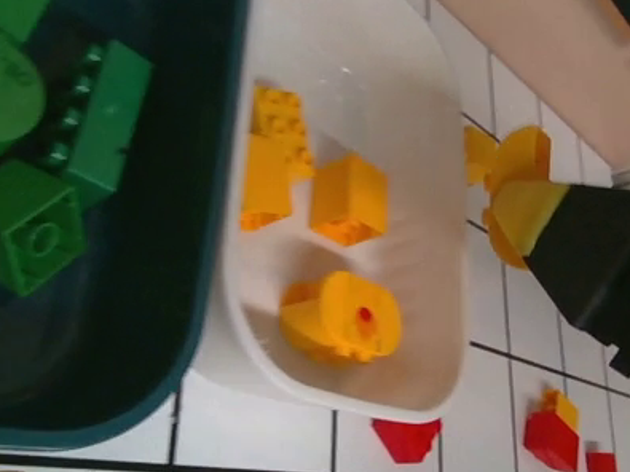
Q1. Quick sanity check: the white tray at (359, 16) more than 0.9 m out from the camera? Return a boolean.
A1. false

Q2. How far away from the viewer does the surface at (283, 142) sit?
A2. 0.332 m.

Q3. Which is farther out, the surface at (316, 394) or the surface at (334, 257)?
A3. The surface at (334, 257) is the farther one.

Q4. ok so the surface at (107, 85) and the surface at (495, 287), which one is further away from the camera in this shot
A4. I think the surface at (495, 287).

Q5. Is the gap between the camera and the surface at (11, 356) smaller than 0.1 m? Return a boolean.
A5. false

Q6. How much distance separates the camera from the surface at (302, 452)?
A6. The surface at (302, 452) sits about 0.317 m away.

